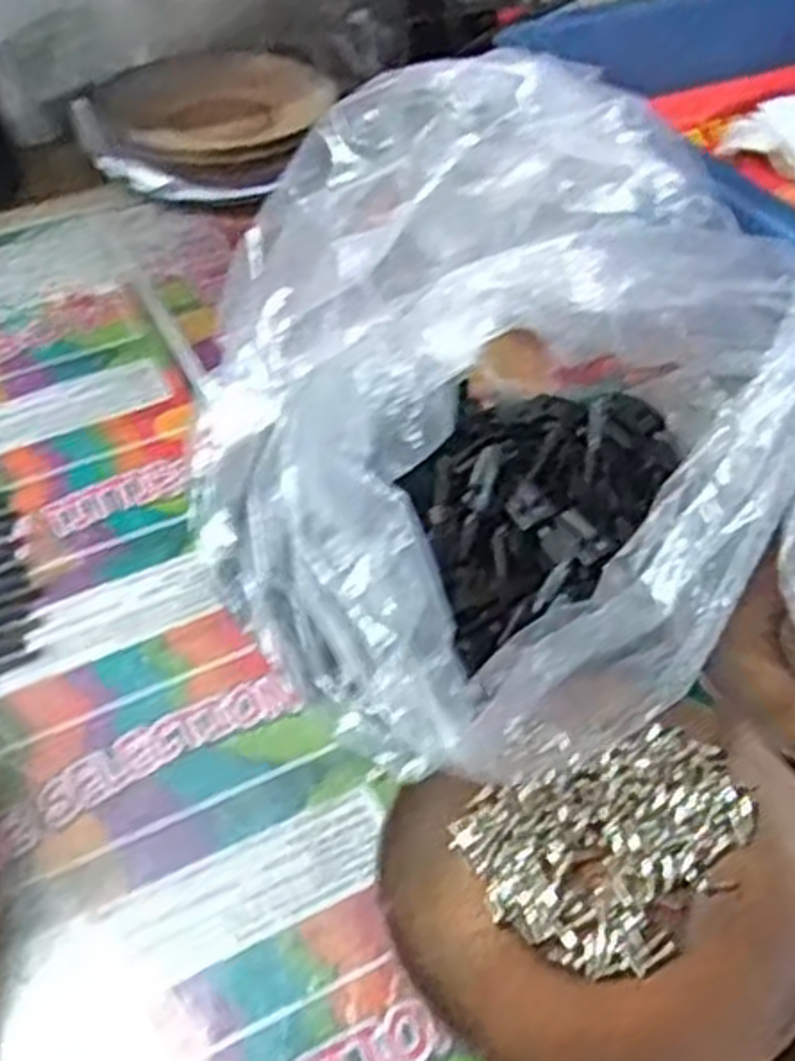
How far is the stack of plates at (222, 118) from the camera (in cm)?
58.2
